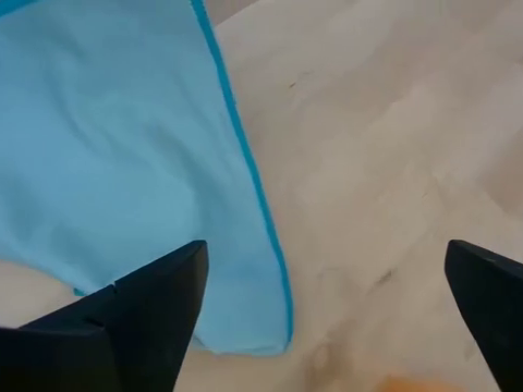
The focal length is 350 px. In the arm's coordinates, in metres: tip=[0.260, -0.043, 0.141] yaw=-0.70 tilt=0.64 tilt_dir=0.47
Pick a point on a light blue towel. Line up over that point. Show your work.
Light blue towel: at (98, 172)
Spot straight below the gripper: (246, 274)
Gap right in the picture ≈ -0.101 m
Gap up in the picture ≈ 0.064 m
Picture right, in the arm's axes = (cos(yaw), sin(yaw)) = (cos(-0.70), sin(-0.70)) = (0.765, -0.644)
Picture up, in the arm's axes = (-sin(yaw), cos(yaw)) = (0.644, 0.765)
Move = gap right × picture right + gap up × picture up = -0.101 × (0.765, -0.644) + 0.064 × (0.644, 0.765) = (-0.036, 0.114) m
Goal = tip + move = (0.260, -0.043) + (-0.036, 0.114) = (0.224, 0.071) m
Distance to move = √((-0.036)² + 0.114²) = 0.120 m
Lined up before moving (within 0.02 m)? 0.120 ≥ 0.02, so no
